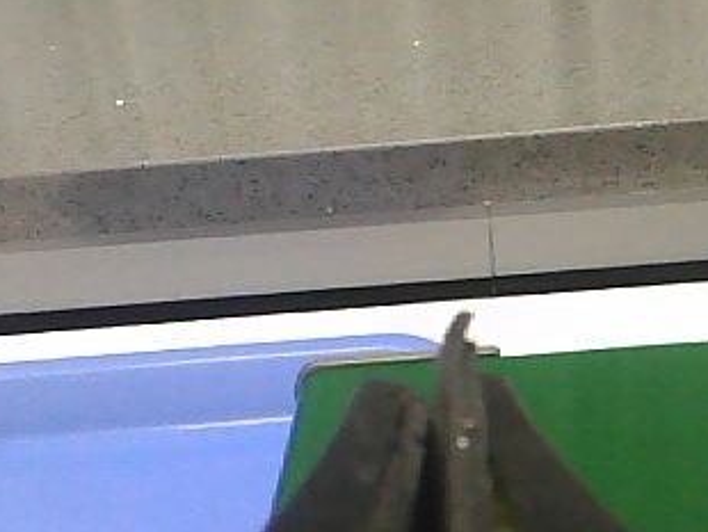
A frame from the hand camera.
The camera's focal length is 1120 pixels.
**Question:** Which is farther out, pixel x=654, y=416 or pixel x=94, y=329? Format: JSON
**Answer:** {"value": "pixel x=94, y=329"}

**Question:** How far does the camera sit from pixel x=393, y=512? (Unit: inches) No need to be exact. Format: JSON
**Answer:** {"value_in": 4}

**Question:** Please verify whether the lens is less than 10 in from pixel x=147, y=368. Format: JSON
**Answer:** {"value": false}

